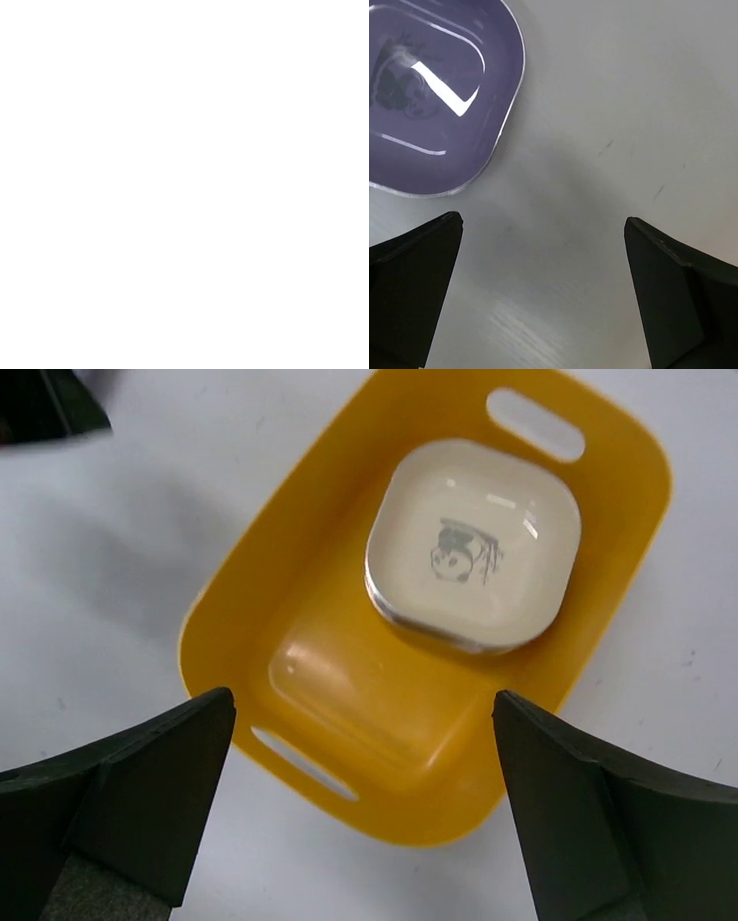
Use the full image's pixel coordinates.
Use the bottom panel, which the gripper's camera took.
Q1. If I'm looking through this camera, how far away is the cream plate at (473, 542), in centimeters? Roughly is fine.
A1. ~36 cm

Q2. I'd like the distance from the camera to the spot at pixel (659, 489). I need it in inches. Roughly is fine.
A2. ~11 in

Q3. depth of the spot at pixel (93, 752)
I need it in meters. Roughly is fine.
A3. ~0.09 m

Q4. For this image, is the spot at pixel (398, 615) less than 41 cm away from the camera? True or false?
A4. true

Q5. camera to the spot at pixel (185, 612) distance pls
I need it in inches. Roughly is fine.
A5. ~15 in

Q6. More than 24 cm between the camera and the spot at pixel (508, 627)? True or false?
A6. true

